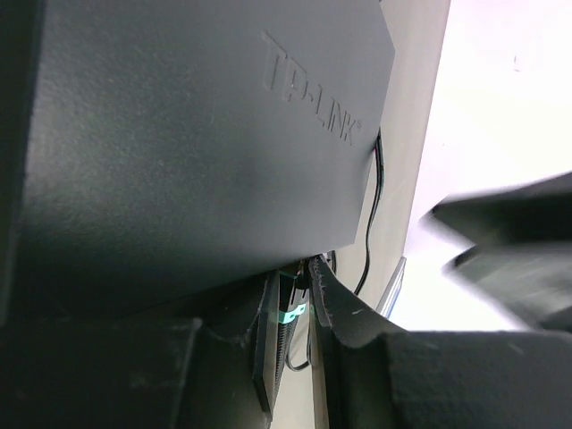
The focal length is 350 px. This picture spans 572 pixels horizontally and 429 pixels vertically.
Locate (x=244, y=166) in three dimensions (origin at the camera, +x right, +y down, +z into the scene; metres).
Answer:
(-0.011, -0.012, 0.083)

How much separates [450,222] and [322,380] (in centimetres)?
13.0

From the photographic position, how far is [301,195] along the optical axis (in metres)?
0.116

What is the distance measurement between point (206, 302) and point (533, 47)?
26.66 inches

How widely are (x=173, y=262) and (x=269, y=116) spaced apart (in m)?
0.042

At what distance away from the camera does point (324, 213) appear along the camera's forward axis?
0.142m

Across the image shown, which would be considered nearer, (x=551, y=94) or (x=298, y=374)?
(x=298, y=374)

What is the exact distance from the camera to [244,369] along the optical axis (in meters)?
0.052

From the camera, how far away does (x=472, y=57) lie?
58.6 centimetres

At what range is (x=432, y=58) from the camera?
1.589ft

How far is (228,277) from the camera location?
0.297 ft

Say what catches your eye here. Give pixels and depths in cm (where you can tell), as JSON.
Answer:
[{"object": "box", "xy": [197, 134], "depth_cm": 6.7}, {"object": "green tag", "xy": [291, 315]}]

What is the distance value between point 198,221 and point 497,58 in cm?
66.8

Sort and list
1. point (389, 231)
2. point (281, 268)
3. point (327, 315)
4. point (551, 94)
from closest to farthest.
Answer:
1. point (327, 315)
2. point (281, 268)
3. point (389, 231)
4. point (551, 94)

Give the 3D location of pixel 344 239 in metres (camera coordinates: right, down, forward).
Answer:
(0.027, 0.012, 0.177)

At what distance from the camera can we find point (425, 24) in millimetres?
372

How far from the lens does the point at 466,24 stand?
577 mm

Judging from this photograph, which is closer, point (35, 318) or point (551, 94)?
point (35, 318)
